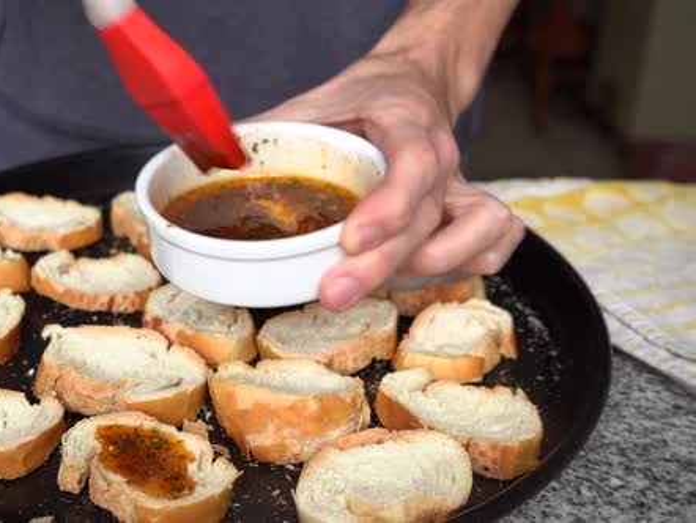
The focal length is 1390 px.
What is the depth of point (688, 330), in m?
0.628
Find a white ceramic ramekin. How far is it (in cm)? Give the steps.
Location: (255, 257)
Opposite edges: (158, 267), (378, 153)
Apparent span = sqrt((378 - 158)^2 + (267 - 153)^2) = 248 px
True span ≈ 9.8 cm
Depth = focal length * true span / apparent span = 1390 * 9.8 / 248 = 54.9 cm
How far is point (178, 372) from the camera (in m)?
0.571
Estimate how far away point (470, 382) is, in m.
0.581
